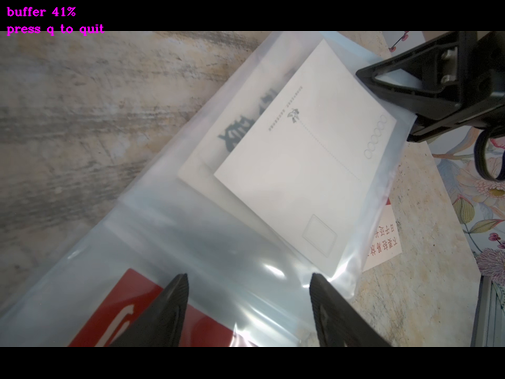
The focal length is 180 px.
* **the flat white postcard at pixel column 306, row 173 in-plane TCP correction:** Right 4.0 centimeters, up 3.8 centimeters
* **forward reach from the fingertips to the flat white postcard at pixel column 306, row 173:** 5.4 centimeters
